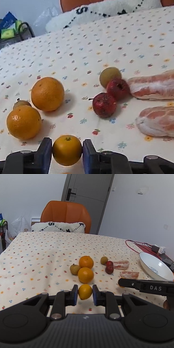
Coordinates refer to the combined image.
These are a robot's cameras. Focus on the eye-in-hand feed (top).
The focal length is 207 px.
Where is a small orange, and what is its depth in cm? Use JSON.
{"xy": [67, 150], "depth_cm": 12.4}
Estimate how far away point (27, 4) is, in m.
1.86
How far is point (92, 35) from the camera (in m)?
0.41
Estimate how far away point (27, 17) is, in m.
1.95
